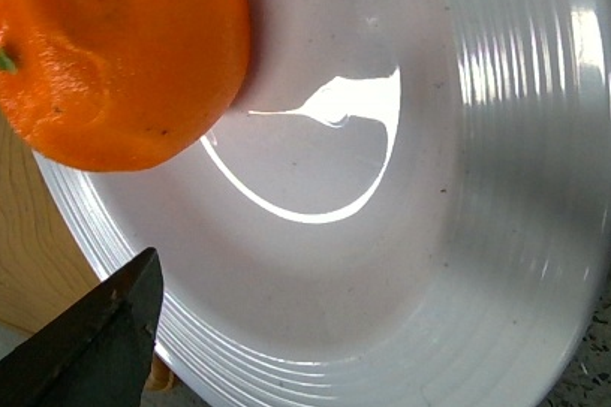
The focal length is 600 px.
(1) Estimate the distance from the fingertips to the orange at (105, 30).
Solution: 0.083 m.
